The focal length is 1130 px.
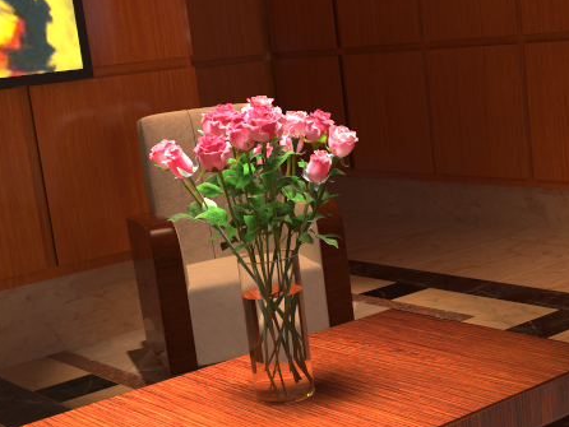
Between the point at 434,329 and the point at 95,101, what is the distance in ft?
8.84

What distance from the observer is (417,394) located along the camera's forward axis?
216 cm

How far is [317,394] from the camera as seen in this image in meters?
2.24

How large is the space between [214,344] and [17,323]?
1012 millimetres

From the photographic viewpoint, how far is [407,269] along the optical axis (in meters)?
5.68

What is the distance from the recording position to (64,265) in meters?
4.91

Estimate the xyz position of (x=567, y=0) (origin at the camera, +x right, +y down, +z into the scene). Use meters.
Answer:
(1.46, -1.11, 5.79)

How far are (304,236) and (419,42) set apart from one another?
4870 mm

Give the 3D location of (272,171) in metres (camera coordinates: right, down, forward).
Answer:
(-0.02, -0.08, 2.06)

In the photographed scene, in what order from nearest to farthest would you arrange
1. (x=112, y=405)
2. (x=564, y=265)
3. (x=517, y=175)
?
(x=112, y=405)
(x=564, y=265)
(x=517, y=175)

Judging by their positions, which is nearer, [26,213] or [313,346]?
[313,346]

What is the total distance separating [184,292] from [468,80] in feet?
9.50

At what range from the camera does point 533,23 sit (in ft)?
19.7

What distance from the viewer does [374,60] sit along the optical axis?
7147 millimetres

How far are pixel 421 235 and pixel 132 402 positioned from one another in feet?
14.2

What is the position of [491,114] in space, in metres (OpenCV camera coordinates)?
(1.18, -0.57, 6.39)

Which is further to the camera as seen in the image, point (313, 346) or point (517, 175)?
point (517, 175)

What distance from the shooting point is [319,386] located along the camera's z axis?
2.29 meters

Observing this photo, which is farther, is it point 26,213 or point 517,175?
point 517,175

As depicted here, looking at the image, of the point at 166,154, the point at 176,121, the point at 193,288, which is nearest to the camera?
the point at 166,154

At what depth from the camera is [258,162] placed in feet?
7.48

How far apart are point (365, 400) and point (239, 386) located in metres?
0.32

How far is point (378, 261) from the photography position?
5.95 m
